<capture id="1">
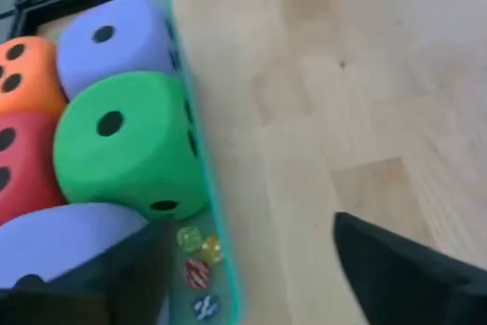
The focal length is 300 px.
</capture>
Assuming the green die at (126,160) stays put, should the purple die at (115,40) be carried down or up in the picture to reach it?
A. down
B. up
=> A. down
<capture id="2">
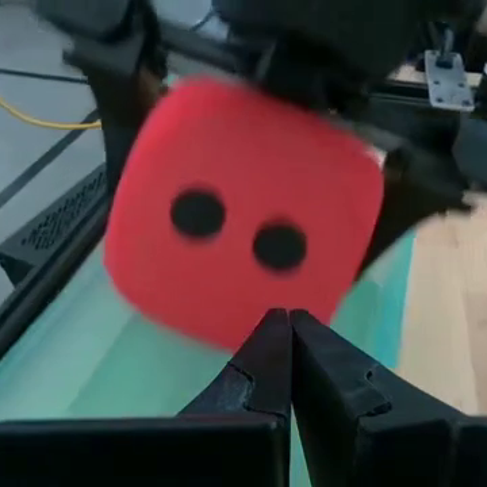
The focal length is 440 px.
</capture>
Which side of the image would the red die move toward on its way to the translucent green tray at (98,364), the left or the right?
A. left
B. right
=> A. left
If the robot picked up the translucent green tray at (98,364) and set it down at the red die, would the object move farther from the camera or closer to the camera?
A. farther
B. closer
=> B. closer
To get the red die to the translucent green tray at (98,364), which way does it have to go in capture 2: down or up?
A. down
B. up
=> A. down
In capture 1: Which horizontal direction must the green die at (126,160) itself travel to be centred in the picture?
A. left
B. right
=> B. right
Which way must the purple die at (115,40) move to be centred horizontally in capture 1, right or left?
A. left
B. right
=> B. right
